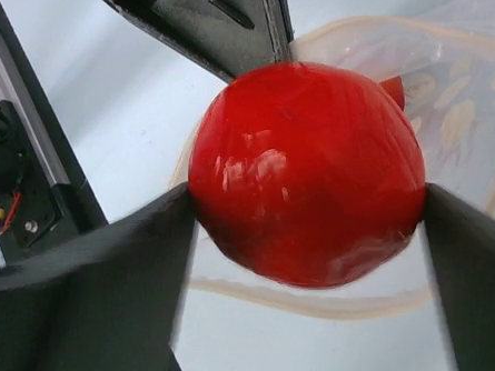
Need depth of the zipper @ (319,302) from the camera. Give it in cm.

Estimated at 38.9 cm.

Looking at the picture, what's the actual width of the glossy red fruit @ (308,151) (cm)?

Probably around 7.1 cm.

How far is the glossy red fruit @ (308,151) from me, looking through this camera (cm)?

Looks like 11.3 cm.

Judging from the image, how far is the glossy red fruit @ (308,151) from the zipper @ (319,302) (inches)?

Around 12.2 in.

